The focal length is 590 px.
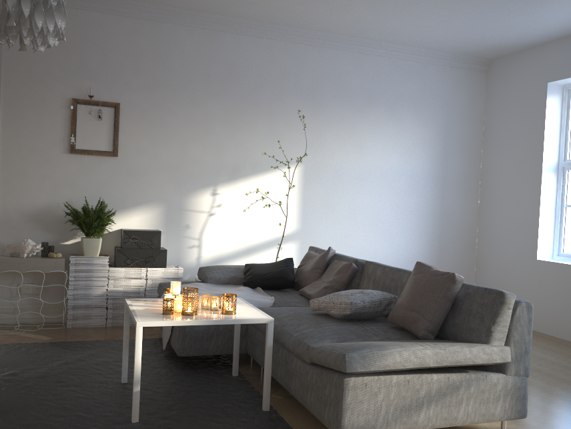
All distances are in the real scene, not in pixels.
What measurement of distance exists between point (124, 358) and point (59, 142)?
7.63 ft

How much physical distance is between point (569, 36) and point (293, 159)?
2808 millimetres

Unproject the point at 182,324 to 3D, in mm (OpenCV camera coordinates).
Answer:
(-521, 555, 3005)

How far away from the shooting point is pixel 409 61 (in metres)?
6.19

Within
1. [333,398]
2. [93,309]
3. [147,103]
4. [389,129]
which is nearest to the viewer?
[333,398]

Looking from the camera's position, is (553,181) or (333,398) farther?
(553,181)

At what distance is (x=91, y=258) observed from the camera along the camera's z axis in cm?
495

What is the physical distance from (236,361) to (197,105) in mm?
2613

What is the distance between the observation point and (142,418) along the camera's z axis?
118 inches

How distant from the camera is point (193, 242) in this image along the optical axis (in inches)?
216

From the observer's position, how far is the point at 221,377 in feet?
12.3

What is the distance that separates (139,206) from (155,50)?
1399 millimetres

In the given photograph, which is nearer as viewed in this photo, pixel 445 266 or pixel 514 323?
pixel 514 323

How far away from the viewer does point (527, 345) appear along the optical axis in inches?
116

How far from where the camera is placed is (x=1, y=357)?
3.97m

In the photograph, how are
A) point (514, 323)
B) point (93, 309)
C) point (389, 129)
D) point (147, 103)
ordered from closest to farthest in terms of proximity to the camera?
point (514, 323) < point (93, 309) < point (147, 103) < point (389, 129)

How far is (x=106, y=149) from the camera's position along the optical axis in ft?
17.1

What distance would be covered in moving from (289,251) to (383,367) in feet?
10.6

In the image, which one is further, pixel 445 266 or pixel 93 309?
pixel 445 266

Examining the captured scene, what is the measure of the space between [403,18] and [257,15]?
1.30 m

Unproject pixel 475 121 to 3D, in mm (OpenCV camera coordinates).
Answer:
(2101, -1030, 6497)

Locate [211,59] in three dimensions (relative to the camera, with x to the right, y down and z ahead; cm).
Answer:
(-68, -143, 549)

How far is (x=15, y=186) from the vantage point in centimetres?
498
